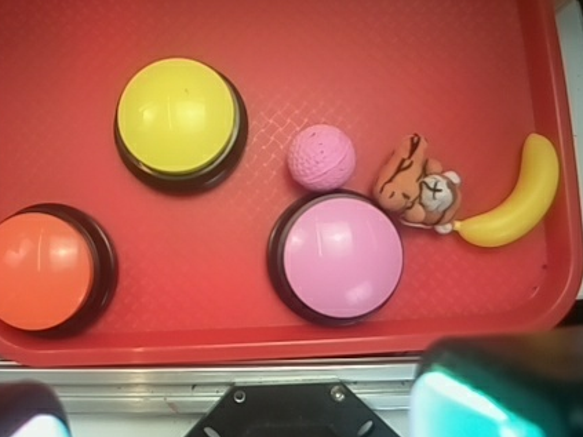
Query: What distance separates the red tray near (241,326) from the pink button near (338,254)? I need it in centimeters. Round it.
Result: Roughly 8cm.
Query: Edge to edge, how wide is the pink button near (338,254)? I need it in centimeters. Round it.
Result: About 7cm.
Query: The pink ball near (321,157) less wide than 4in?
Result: Yes.
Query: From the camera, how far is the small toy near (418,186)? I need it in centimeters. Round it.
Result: 27cm or so.
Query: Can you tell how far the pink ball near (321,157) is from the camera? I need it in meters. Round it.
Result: 0.27m from the camera.
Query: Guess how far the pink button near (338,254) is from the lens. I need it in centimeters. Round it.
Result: Looks like 27cm.
